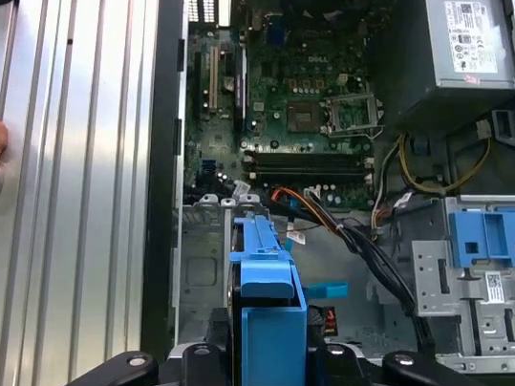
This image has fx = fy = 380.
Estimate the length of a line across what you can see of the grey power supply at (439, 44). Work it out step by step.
Real size ≈ 15.7 cm
Endpoints: (371, 57), (509, 31)
Size in the image = sqrt((509 - 371)^2 + (57 - 31)^2) = 140 px
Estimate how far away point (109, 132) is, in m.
0.492
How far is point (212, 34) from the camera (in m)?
0.509
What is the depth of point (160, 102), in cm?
31.8
